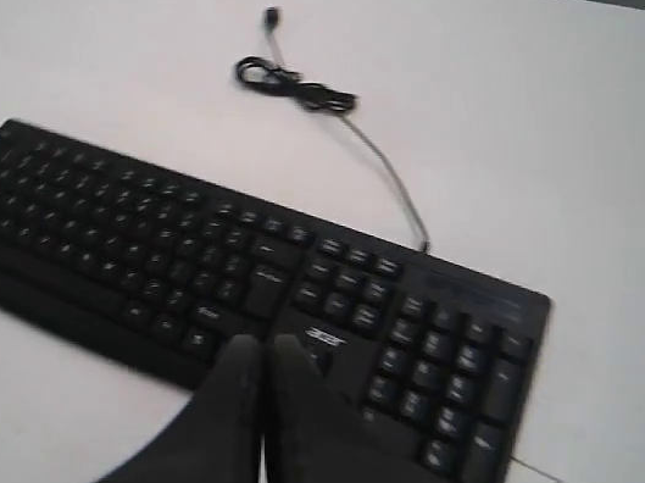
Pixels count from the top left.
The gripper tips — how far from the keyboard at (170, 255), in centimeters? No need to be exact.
Estimated at 30 cm.

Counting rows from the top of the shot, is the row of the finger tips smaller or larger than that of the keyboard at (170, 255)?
The row number is larger for the finger tips.

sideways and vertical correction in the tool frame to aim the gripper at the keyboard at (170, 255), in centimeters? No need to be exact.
Move the gripper 6 cm left and 8 cm down.

